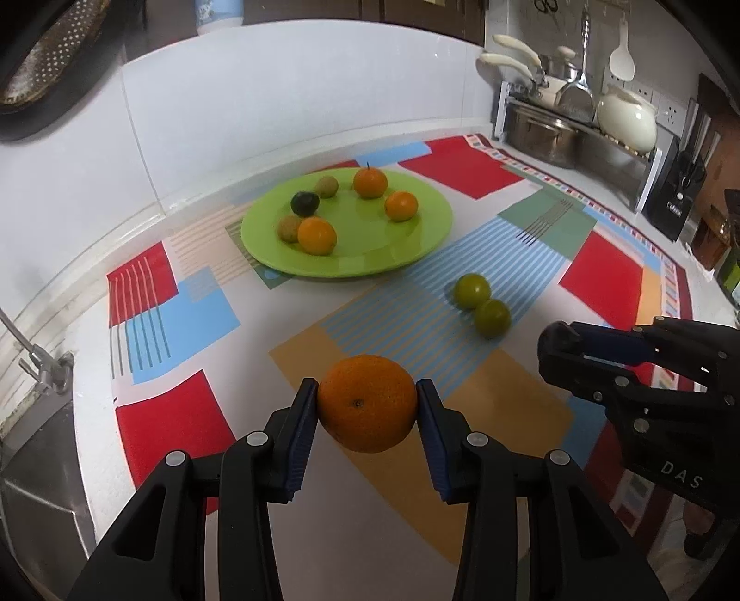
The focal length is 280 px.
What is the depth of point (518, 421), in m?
0.151
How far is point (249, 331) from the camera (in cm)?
20.2
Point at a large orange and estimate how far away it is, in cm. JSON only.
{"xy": [368, 401], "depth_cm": 9.6}
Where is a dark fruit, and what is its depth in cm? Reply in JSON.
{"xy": [304, 203], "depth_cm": 28.1}
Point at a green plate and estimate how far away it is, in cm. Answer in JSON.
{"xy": [371, 245], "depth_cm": 25.9}
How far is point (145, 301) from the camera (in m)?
0.222
